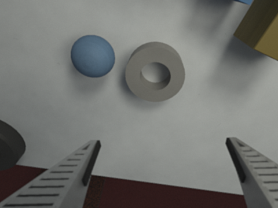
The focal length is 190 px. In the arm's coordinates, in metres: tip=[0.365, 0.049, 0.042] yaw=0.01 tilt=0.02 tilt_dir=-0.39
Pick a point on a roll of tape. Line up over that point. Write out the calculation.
Roll of tape: at (150, 87)
Spot straight below the gripper: (160, 61)
Offset right in the image: about -0.012 m
Offset up in the image: about -0.024 m
Image right, in the arm's axes = (cos(yaw), sin(yaw)) = (cos(0.01), sin(0.01)) = (1.000, 0.010)
Image up, in the arm's axes = (-sin(yaw), cos(yaw)) = (-0.010, 1.000)
Move = offset right * image right + offset up * image up = -0.012 * (1.000, 0.010) + (-0.024) * (-0.010, 1.000) = (-0.012, -0.024) m
Goal = tip + move = (0.365, 0.049) + (-0.012, -0.024) = (0.353, 0.025) m
Length of the move = sqrt((-0.012)^2 + (-0.024)^2) = 0.027 m
Already lined up (within 0.02 m)? 0.027 >= 0.02, so no
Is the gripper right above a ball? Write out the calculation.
Ball: at (92, 56)
Spot straight below the gripper: (160, 61)
Offset right in the image: about -0.059 m
Offset up in the image: about 0.021 m
Image right, in the arm's axes = (cos(yaw), sin(yaw)) = (cos(0.01), sin(0.01)) = (1.000, 0.010)
Image up, in the arm's axes = (-sin(yaw), cos(yaw)) = (-0.010, 1.000)
Move = offset right * image right + offset up * image up = -0.059 * (1.000, 0.010) + 0.021 * (-0.010, 1.000) = (-0.059, 0.020) m
Goal = tip + move = (0.365, 0.049) + (-0.059, 0.020) = (0.306, 0.069) m
Length of the move = sqrt((-0.059)^2 + 0.020^2) = 0.062 m
Lined up (within 0.02 m)? 0.062 >= 0.02, so no
